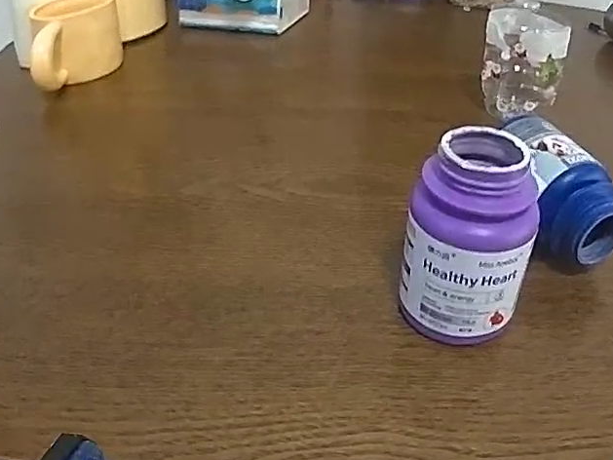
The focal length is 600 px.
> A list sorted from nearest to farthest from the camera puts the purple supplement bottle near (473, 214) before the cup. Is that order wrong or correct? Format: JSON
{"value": "correct"}
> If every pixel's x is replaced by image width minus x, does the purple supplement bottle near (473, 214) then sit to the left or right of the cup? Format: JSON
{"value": "left"}
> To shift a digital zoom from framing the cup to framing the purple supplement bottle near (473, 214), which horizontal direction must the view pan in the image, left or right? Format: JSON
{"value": "right"}
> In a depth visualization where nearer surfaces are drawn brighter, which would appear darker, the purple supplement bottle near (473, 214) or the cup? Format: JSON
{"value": "the cup"}
